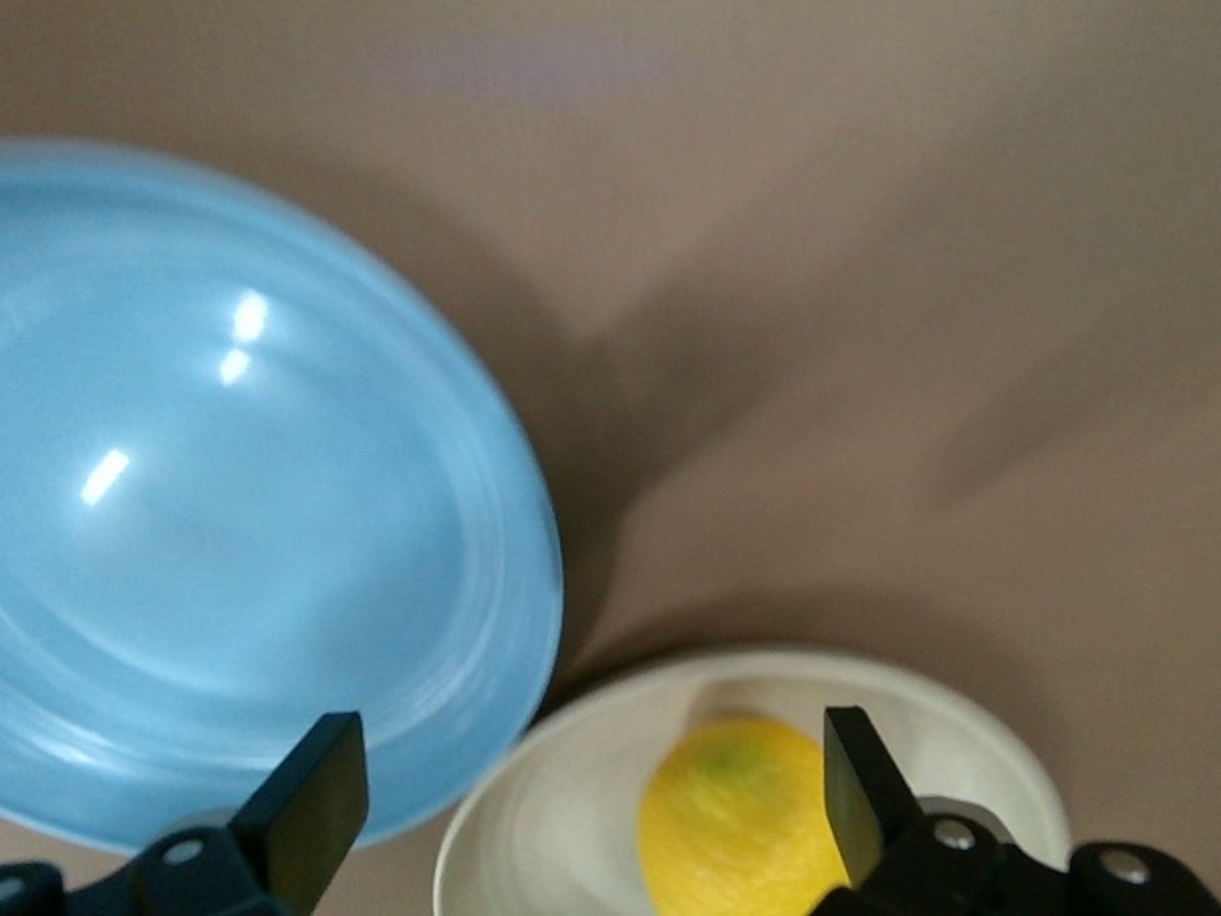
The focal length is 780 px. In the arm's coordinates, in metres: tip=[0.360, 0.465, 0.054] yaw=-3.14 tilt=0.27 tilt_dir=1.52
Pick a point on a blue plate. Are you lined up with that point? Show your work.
Blue plate: pixel (275, 504)
Going straight down, the gripper lands at: (612, 562)
Gap right in the image: about -0.086 m
Gap up in the image: about 0.025 m
Image right, in the arm's axes = (cos(yaw), sin(yaw)) = (cos(-3.14), sin(-3.14)) = (-1.000, -0.002)
Image up, in the arm's axes = (-sin(yaw), cos(yaw)) = (0.002, -1.000)
Move = gap right * image right + gap up * image up = -0.086 * (-1.000, -0.002) + 0.025 * (0.002, -1.000) = (0.086, -0.025) m
New position = tip + move = (0.360, 0.465) + (0.086, -0.025) = (0.446, 0.440) m
Length of the move = sqrt(0.086^2 + (-0.025)^2) = 0.090 m
Lined up (within 0.02 m)? 0.090 >= 0.02, so no
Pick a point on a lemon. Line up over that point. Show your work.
Lemon: pixel (732, 824)
Going straight down, the gripper lands at: (612, 562)
Gap right in the image: about 0.033 m
Gap up in the image: about -0.063 m
Image right, in the arm's axes = (cos(yaw), sin(yaw)) = (cos(-3.14), sin(-3.14)) = (-1.000, -0.002)
Image up, in the arm's axes = (-sin(yaw), cos(yaw)) = (0.002, -1.000)
Move = gap right * image right + gap up * image up = 0.033 * (-1.000, -0.002) + (-0.063) * (0.002, -1.000) = (-0.033, 0.063) m
New position = tip + move = (0.360, 0.465) + (-0.033, 0.063) = (0.327, 0.528) m
Length of the move = sqrt((-0.033)^2 + 0.063^2) = 0.071 m
Lined up already (within 0.02 m)? 0.071 >= 0.02, so no
